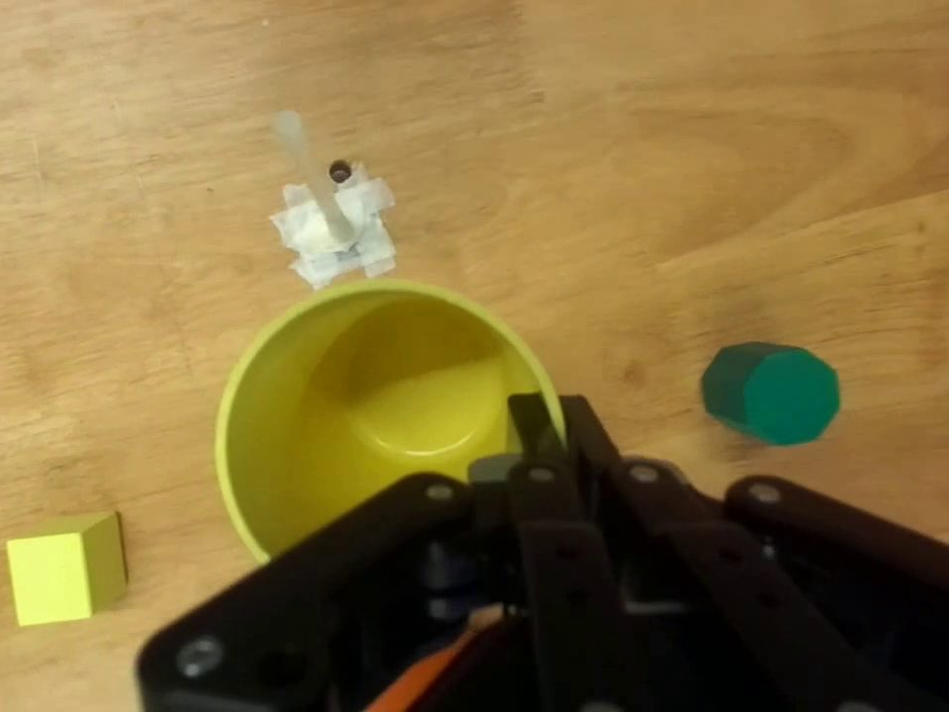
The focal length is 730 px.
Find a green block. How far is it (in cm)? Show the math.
Position in the image: (770, 387)
Endpoints: (753, 436), (789, 346)
Size in pixels = sqrt((789 - 753)^2 + (436 - 346)^2) = 97 px
Physical size: about 3.7 cm
Distance = focal length * physical size / size in pixels = 730 * 3.7 / 97 = 27.8 cm
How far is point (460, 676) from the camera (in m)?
0.09
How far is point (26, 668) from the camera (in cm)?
30.9
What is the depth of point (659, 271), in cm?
31.0
